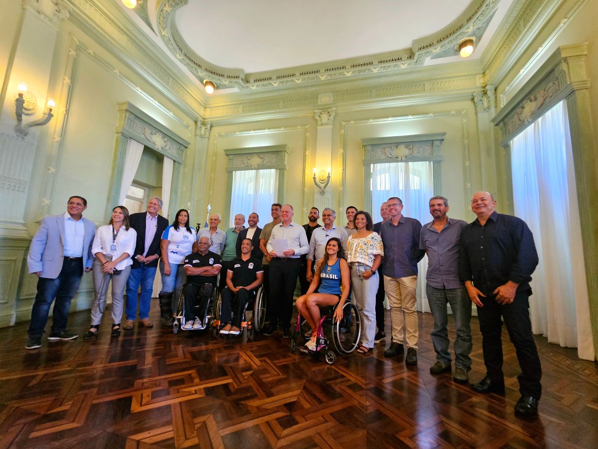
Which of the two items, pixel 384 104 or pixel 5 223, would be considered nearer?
pixel 5 223

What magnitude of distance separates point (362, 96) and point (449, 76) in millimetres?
1634

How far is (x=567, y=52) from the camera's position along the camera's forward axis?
2848 millimetres

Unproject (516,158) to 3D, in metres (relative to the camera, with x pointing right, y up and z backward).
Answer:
(3.18, 0.96, -3.92)

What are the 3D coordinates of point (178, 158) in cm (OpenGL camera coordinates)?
(-259, 141, -575)

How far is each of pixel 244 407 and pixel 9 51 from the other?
4.52m

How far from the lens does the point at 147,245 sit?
3.13m

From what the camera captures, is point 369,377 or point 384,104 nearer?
point 369,377

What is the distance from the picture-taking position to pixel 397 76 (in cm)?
530

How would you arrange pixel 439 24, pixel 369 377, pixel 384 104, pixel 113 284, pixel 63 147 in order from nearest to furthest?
1. pixel 369 377
2. pixel 113 284
3. pixel 63 147
4. pixel 439 24
5. pixel 384 104

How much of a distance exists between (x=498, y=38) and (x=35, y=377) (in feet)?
22.7

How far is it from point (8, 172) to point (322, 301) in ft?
12.2

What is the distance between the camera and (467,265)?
6.55 ft

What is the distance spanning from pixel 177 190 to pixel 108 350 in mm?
4040

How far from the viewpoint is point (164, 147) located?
17.6ft

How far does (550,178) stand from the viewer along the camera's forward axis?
3.13 meters

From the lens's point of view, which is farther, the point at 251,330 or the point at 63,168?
the point at 63,168

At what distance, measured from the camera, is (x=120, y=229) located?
2820mm

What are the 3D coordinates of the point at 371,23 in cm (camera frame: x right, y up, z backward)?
(117, 325, -434)

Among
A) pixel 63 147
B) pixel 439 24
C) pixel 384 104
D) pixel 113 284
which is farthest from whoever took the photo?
pixel 384 104

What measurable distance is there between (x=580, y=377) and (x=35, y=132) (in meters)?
5.94

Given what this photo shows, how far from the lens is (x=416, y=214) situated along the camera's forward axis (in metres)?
4.89

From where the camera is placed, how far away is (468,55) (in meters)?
4.67
